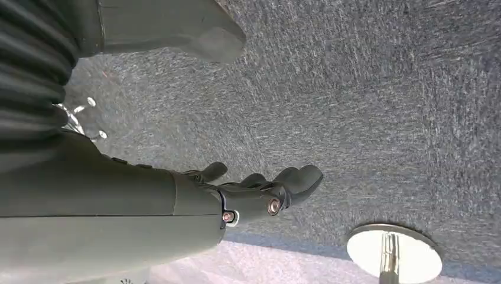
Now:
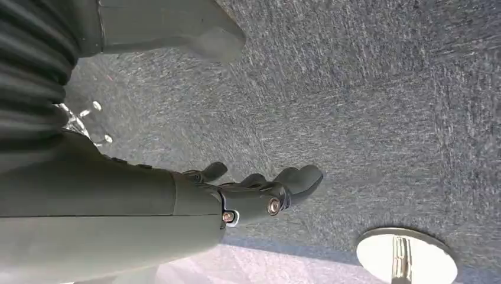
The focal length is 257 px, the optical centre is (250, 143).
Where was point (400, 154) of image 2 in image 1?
[390, 153]
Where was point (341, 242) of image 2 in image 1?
[333, 238]
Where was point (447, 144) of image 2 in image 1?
[434, 144]
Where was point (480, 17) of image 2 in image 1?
[465, 24]
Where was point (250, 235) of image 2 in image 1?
[243, 231]
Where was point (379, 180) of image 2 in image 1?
[369, 178]
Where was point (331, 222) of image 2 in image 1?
[323, 218]
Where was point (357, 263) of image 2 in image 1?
[347, 258]
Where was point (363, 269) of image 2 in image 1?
[353, 264]
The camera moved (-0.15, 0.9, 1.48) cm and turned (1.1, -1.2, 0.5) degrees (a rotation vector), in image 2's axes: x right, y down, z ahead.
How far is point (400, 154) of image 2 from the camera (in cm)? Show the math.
Match in image 1: (390, 153)
Lens distortion: small
Corrected for the turn = (390, 153) rotated by (-1.1, 1.2, -0.5) degrees = (397, 157)
Shift in x = 397 - 400 = -3 px, too small to triangulate
Depth by eye ≈ 69.3 cm
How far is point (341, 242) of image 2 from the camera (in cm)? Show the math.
Match in image 1: (333, 238)
Lens distortion: small
Corrected for the turn = (333, 238) rotated by (-1.1, 1.2, -0.5) degrees = (340, 244)
Shift in y = 244 - 242 = 2 px, too small to triangulate
Depth by eye ≈ 102.5 cm
